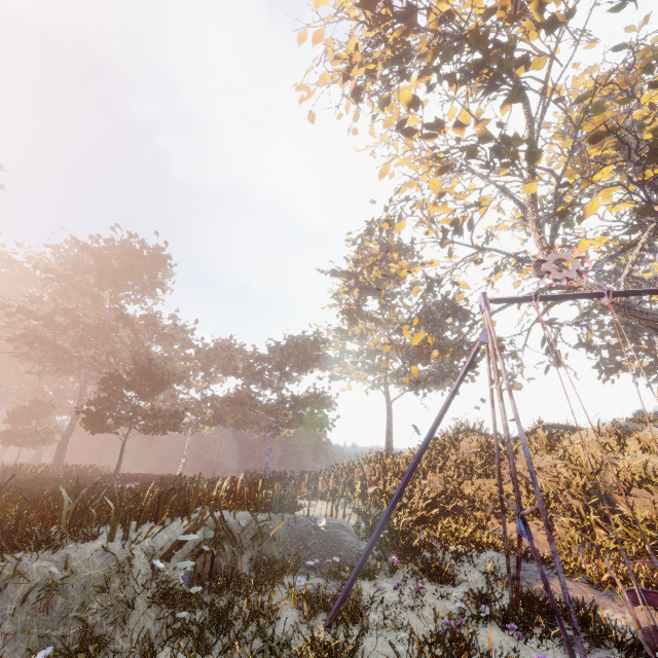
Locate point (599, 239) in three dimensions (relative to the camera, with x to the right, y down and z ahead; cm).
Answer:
(1776, -590, 2156)

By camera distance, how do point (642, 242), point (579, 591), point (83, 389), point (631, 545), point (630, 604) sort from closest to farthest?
point (630, 604) → point (579, 591) → point (631, 545) → point (642, 242) → point (83, 389)

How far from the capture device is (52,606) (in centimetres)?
496

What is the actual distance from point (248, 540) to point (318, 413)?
31.7 m

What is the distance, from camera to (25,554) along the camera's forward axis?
528cm

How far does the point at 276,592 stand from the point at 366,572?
2.47m

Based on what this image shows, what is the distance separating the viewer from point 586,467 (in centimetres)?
1352

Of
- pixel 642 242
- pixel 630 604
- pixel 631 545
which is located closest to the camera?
pixel 630 604

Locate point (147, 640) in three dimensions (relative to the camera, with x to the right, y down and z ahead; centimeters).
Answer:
(-273, 468, 495)

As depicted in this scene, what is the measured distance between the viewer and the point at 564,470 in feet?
46.0

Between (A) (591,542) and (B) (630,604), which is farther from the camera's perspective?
(A) (591,542)

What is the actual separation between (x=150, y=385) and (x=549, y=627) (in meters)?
27.6

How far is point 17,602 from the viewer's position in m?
4.74

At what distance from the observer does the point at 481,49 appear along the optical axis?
14055mm

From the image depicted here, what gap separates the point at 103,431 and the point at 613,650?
92.0ft

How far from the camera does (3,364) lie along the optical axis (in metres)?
47.7

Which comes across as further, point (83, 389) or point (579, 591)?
point (83, 389)

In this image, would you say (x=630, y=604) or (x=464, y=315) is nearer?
(x=630, y=604)

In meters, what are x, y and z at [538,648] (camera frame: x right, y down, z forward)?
(3.21, 4.90, 5.05)

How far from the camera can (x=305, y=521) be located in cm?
1016

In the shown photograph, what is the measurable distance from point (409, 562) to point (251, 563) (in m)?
4.14

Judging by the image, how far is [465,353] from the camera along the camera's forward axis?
128 ft

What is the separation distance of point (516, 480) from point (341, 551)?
214 inches
